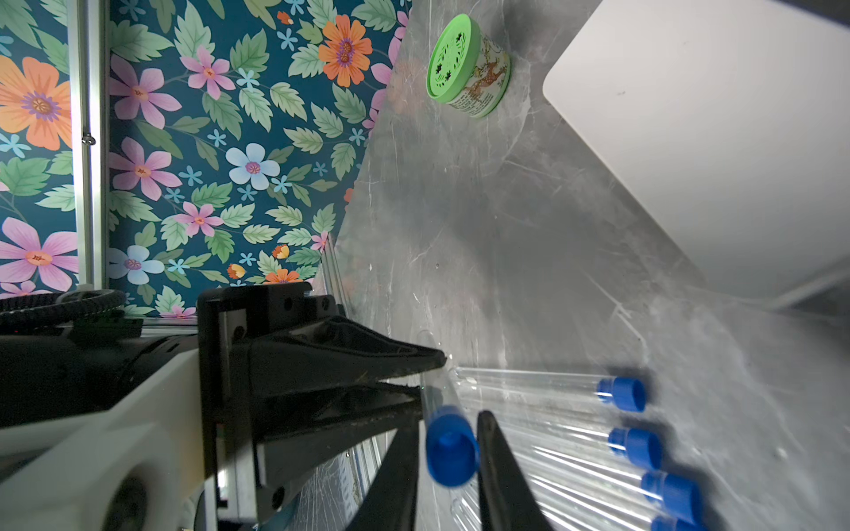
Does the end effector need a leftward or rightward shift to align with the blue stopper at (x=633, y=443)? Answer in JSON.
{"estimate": "right"}
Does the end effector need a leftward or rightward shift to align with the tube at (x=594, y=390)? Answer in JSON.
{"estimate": "right"}
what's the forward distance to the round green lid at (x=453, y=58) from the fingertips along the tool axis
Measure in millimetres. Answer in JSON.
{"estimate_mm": 246}
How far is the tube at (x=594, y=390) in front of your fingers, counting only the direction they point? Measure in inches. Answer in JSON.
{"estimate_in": 2.5}
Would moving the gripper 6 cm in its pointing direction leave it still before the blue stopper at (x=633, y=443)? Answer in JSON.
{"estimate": false}
